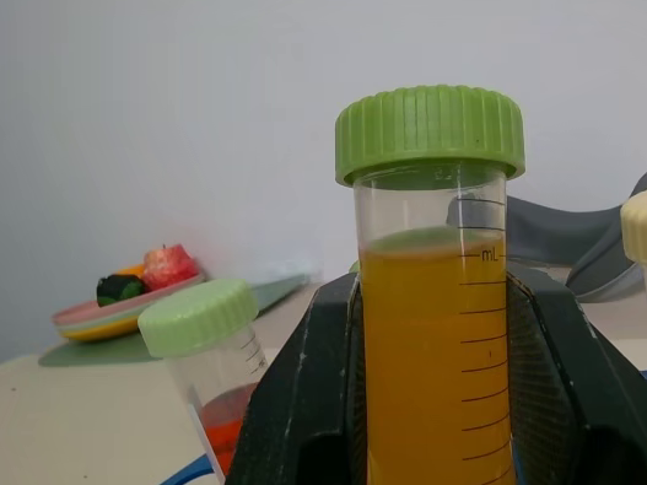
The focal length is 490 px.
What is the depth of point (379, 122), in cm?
7.8
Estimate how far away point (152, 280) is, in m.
0.677
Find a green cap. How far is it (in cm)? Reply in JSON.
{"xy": [199, 317], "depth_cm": 14.1}
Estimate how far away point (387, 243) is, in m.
0.084
